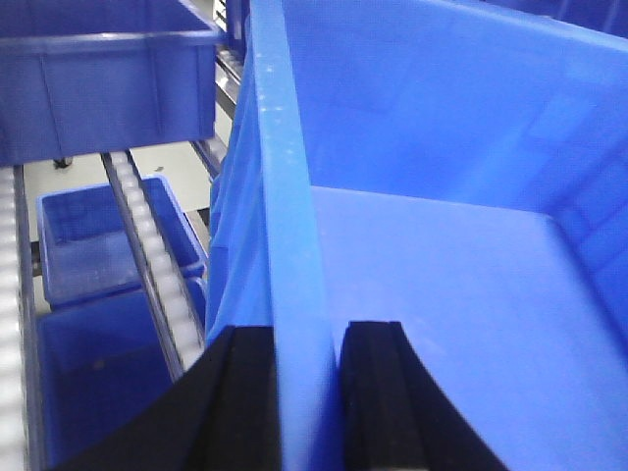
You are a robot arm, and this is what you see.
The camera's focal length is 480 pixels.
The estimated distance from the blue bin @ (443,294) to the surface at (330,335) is 254 millimeters.
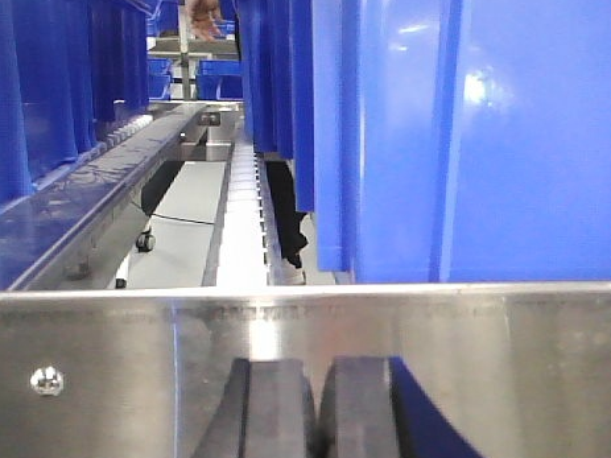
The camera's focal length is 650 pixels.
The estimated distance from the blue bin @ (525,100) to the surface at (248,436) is 154 millimeters.
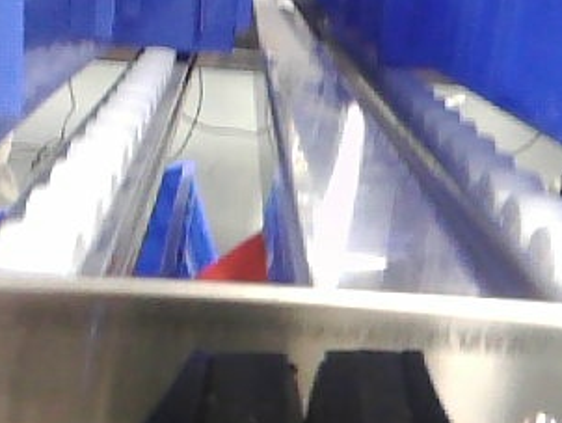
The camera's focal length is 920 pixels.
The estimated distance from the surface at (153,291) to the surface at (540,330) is 87 millimeters.
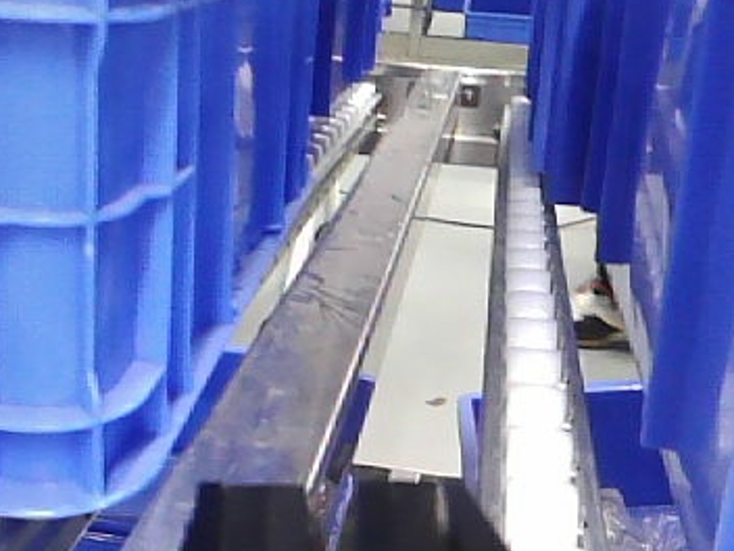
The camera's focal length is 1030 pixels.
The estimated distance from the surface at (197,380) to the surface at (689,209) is 168 millimeters.
